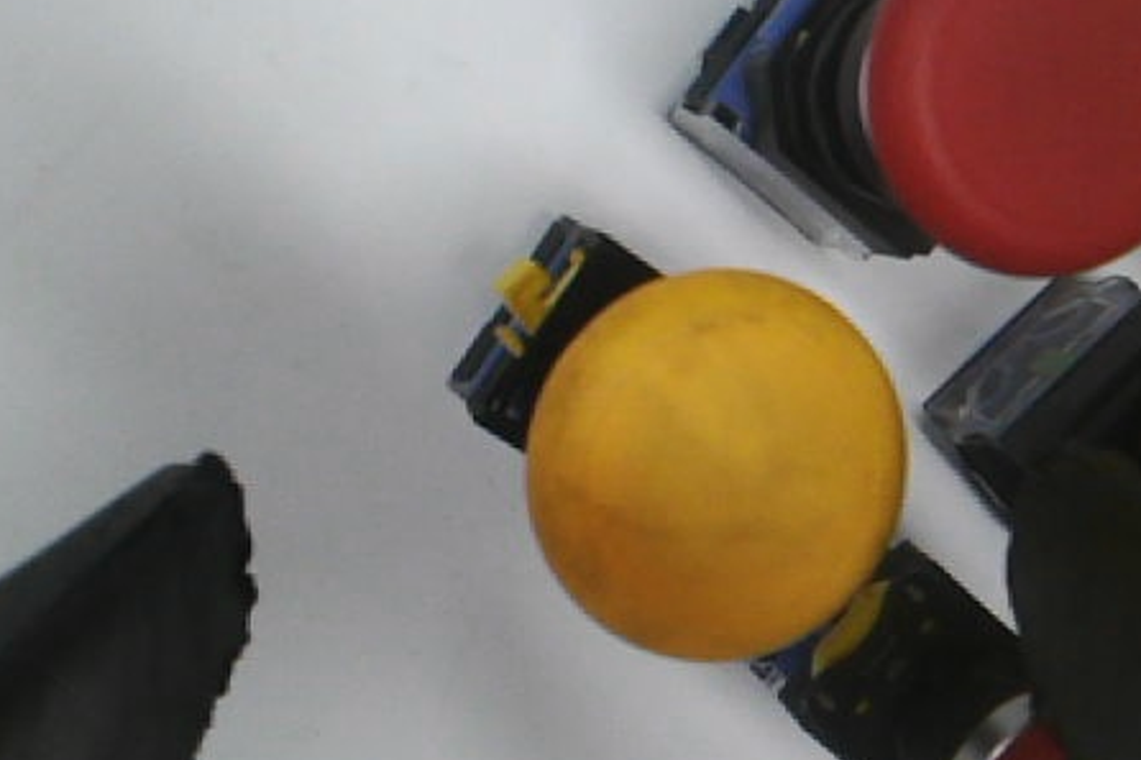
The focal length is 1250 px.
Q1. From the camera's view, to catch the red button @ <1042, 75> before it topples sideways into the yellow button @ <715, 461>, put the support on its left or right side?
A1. Left.

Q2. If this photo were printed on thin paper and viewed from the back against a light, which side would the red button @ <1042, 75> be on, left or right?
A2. Left.

